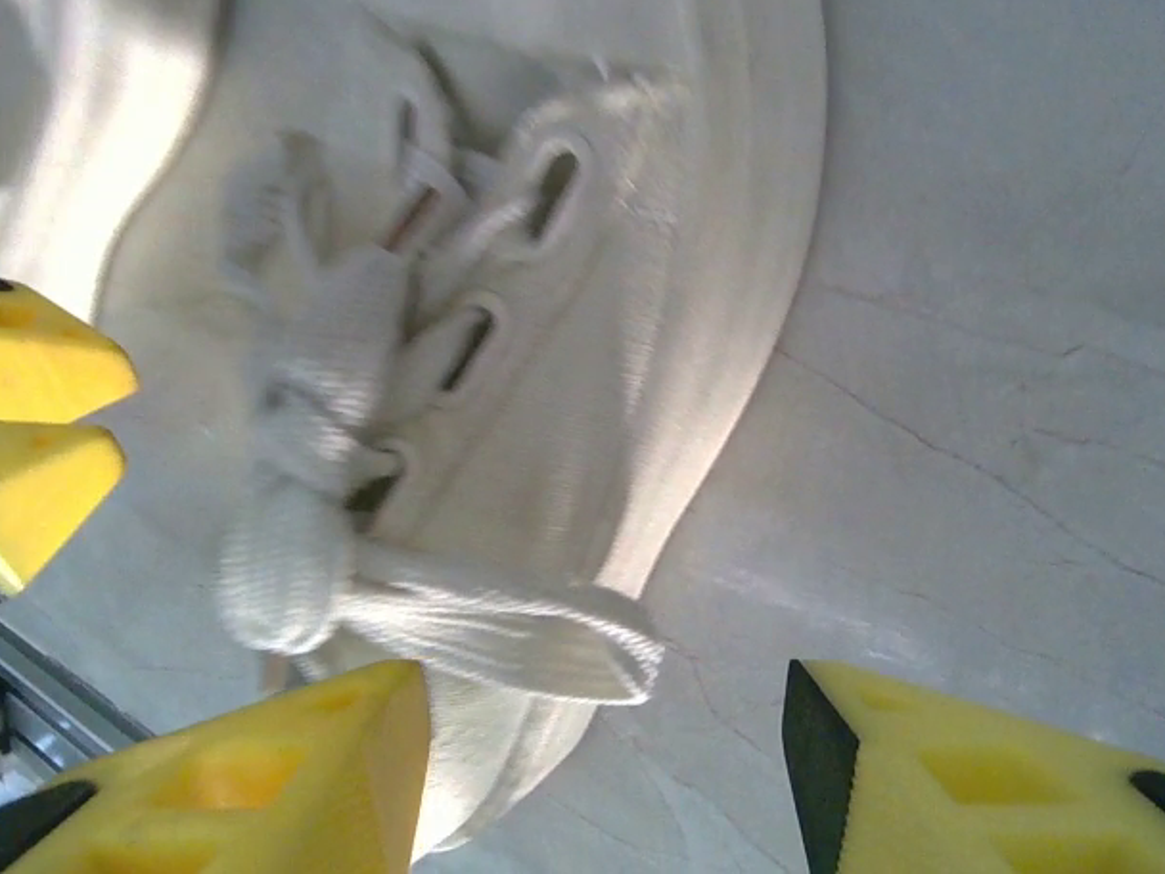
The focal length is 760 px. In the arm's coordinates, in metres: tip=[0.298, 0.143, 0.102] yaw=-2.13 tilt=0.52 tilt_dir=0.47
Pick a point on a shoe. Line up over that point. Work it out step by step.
Shoe: at (604, 242)
Spot straight below the gripper: (782, 496)
Error right in the image ≈ -0.023 m
Error up in the image ≈ 0.057 m
Image right, in the arm's axes = (cos(yaw), sin(yaw)) = (cos(-2.13), sin(-2.13)) = (-0.531, -0.848)
Image up, in the arm's axes = (-sin(yaw), cos(yaw)) = (0.848, -0.531)
Move = error right × image right + error up × image up = -0.023 × (-0.531, -0.848) + 0.057 × (0.848, -0.531) = (0.061, -0.011) m
New position = tip + move = (0.298, 0.143) + (0.061, -0.011) = (0.359, 0.132) m
Distance to move = √(0.061² + (-0.011)²) = 0.062 m
Lined up already (within 0.02 m)? 0.062 ≥ 0.02, so no
